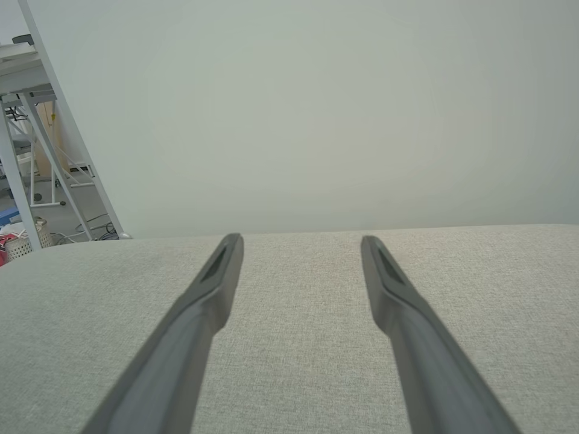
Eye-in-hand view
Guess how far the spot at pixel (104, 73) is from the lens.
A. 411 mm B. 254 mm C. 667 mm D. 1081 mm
C. 667 mm

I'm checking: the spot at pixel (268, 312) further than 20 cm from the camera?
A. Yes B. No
A. Yes

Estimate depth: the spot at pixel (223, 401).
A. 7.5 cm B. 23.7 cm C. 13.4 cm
B. 23.7 cm

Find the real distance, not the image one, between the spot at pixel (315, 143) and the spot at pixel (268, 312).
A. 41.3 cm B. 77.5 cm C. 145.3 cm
A. 41.3 cm

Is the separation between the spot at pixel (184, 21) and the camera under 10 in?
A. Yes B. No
B. No

